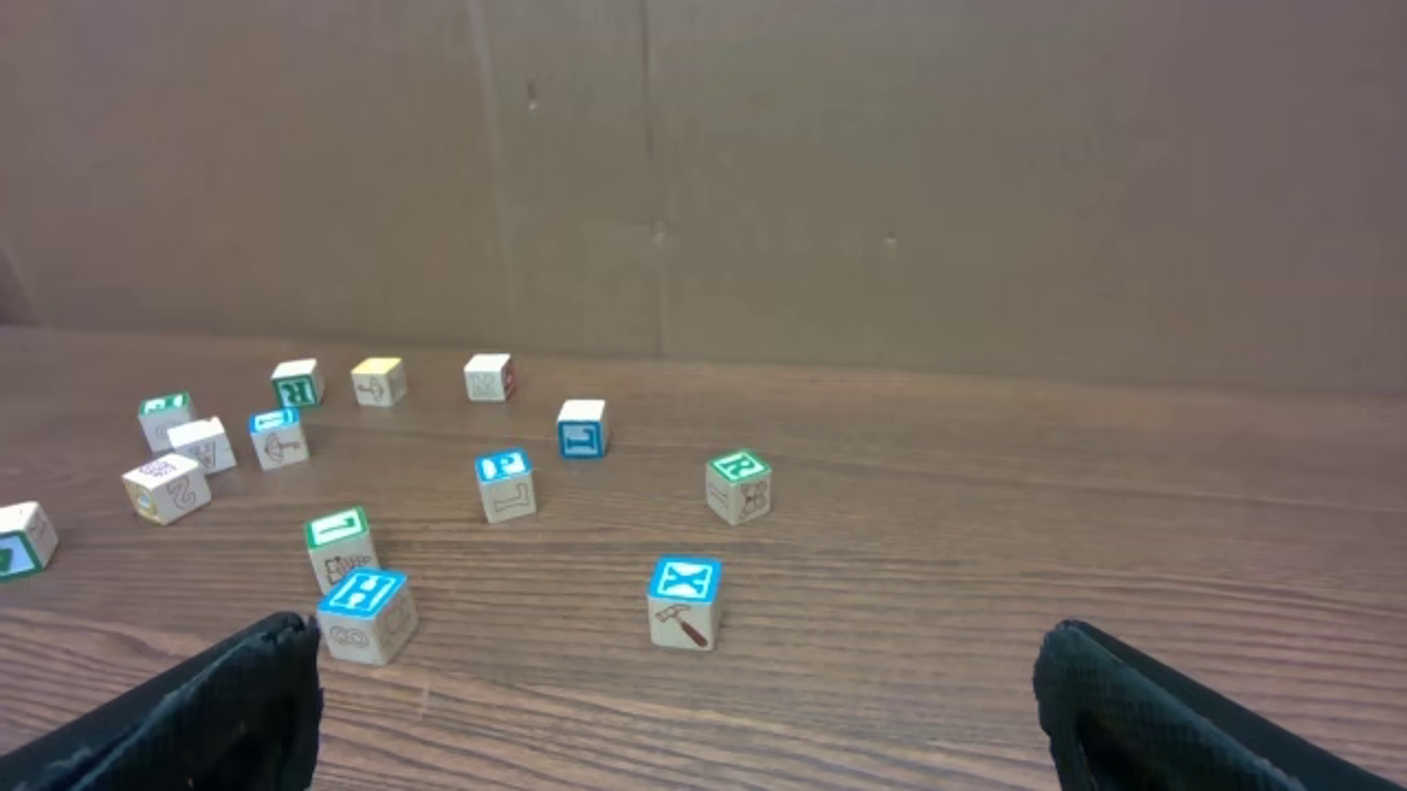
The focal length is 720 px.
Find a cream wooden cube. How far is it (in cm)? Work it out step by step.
Pixel: (168, 491)
Edges: (154, 459), (181, 514)
Apparent span = √((181 − 154)² + (514 − 459)²) = 61 px
Real span ≈ 3.9 cm
Depth = focal length × real span ÷ apparent span = 720 × 3.9 ÷ 61 = 46.0 cm
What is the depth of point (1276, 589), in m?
0.36
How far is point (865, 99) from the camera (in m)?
0.53
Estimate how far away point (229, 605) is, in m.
0.37
